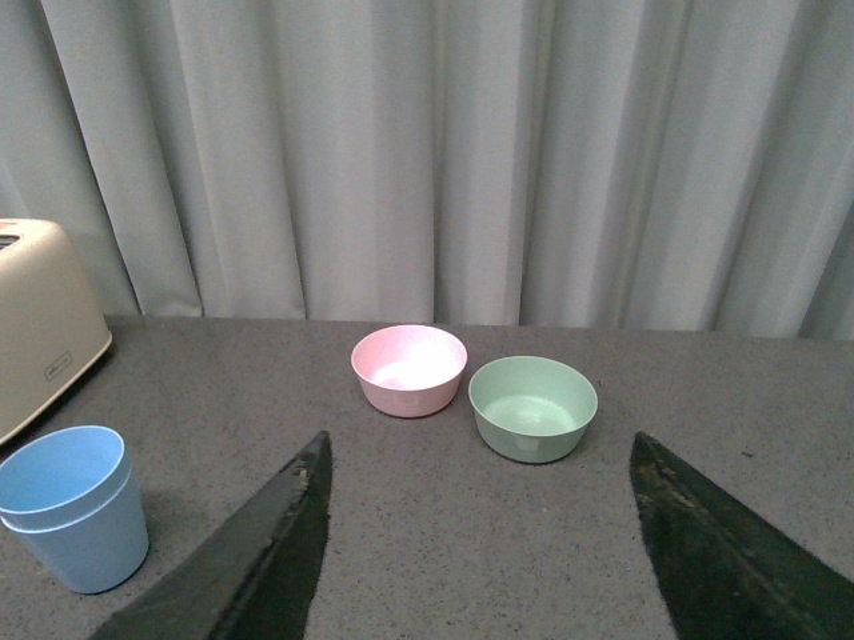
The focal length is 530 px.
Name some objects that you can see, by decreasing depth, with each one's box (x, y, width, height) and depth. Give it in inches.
1. gray curtain: [0, 0, 854, 339]; 23.9 in
2. pink bowl: [351, 325, 116, 92]; 23.6 in
3. beige toaster: [0, 219, 112, 225]; 21.2 in
4. green bowl: [468, 356, 130, 108]; 21.2 in
5. blue plastic cup: [0, 425, 148, 168]; 14.9 in

